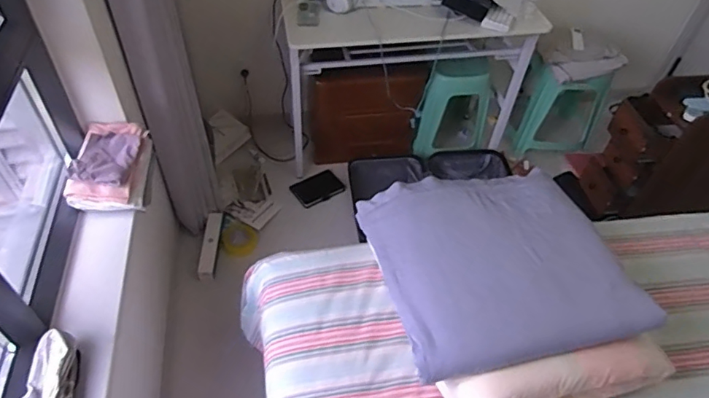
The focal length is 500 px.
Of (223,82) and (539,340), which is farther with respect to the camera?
(223,82)

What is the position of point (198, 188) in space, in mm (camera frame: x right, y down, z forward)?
(-646, -43, 2023)

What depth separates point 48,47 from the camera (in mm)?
1235

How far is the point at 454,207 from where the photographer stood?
121.2 centimetres

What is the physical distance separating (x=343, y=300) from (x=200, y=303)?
0.70m

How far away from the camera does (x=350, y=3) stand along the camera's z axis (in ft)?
6.31

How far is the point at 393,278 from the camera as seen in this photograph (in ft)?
3.75

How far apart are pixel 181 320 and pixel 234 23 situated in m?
1.35

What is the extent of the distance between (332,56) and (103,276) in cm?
118.5

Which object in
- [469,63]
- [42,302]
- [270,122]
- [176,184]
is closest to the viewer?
[42,302]

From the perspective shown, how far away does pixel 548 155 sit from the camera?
97.42 inches

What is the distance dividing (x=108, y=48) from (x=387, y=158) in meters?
1.32

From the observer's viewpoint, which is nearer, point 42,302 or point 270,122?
point 42,302

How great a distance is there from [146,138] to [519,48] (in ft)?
4.87

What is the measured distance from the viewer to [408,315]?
3.558 ft

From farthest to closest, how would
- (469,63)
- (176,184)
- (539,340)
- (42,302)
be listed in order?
(469,63)
(176,184)
(42,302)
(539,340)

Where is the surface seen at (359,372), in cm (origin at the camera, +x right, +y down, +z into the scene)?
(1.1, 42.5, 121.9)

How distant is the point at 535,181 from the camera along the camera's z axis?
1.41m

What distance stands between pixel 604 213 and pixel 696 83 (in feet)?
1.89

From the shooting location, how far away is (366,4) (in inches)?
76.37

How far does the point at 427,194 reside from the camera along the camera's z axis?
4.078ft

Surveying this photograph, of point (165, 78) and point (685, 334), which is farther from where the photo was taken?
point (165, 78)

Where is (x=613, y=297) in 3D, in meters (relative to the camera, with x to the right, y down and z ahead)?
(0.535, 0.207, 1.093)
